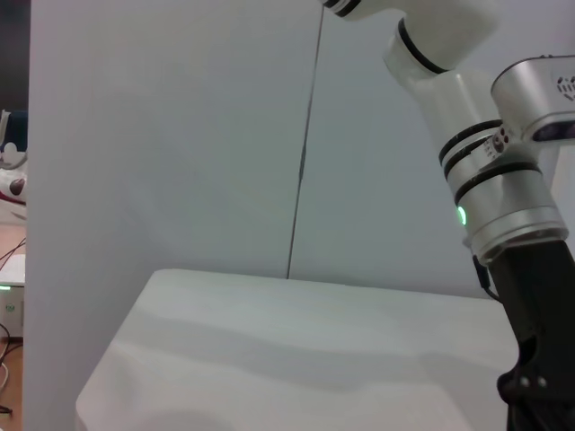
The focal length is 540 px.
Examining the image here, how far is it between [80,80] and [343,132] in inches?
14.50

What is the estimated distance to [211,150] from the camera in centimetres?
77.5

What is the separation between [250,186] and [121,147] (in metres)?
0.19

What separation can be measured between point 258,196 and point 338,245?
0.463ft

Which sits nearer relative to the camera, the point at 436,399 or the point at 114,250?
the point at 436,399

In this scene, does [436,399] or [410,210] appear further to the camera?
[410,210]

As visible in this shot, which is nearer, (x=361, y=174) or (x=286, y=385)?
(x=286, y=385)

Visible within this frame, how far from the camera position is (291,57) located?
0.74 meters

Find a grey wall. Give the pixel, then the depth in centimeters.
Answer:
(181,135), 76.9 centimeters

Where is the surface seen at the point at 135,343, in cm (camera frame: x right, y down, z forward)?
(-16.4, 13.1, 56.6)

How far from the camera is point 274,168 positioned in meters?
0.79

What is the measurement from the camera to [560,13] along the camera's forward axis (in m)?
0.75

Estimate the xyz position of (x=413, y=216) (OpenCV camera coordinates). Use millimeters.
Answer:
(179, 0, 810)

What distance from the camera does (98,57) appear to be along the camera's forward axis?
741 millimetres

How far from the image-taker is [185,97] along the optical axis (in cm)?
75.5

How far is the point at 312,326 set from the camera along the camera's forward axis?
65.5cm

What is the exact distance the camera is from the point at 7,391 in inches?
77.13

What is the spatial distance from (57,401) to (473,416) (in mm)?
659
